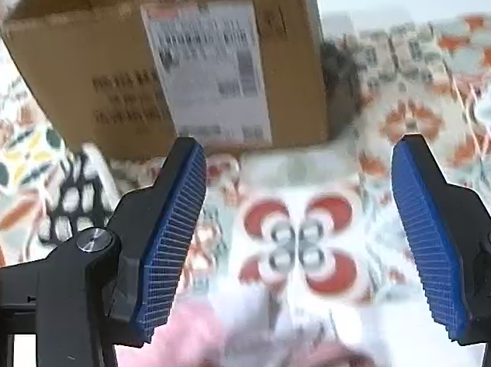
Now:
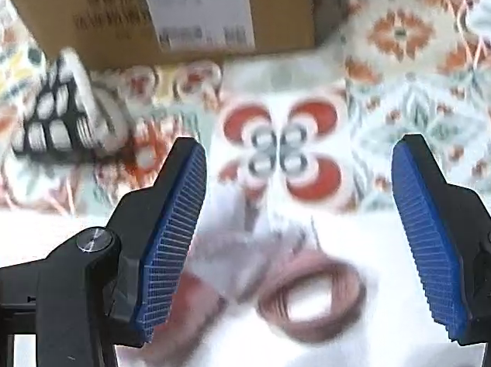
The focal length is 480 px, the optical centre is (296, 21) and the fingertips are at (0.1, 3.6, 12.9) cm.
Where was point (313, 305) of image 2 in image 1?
out of view
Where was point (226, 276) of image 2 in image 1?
out of view
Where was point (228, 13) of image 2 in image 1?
[246, 113]
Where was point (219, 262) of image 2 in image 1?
[246, 357]
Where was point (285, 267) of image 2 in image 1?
[306, 359]
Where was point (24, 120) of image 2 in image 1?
[49, 210]
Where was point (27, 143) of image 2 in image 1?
[53, 234]
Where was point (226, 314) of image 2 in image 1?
out of view
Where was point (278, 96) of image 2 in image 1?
[294, 191]
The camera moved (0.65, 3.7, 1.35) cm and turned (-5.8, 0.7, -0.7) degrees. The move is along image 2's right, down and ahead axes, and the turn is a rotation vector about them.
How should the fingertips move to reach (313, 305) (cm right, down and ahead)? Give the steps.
In image 1: out of view, so can't triangulate
Estimated depth ≈ 20.9 cm
Right of the camera ≈ 0.8 cm
Down from the camera ≈ 14.2 cm
From the fingertips = (right, down, depth) - fingertips = (0.8, 14.2, 20.9) - (0.1, 3.6, 12.9) = (0.7, 10.6, 8.0) cm
Is that point where the fingertips would close? no
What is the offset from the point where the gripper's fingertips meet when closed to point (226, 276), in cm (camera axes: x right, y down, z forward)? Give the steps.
In image 1: out of view, so can't triangulate
Estimated depth ≈ 20.6 cm
Right of the camera ≈ -3.4 cm
Down from the camera ≈ 12.3 cm
From the fingertips = (right, down, depth) - fingertips = (-3.4, 12.3, 20.6) - (0.1, 3.6, 12.9) = (-3.5, 8.7, 7.7) cm
Is that point where the fingertips would close? no
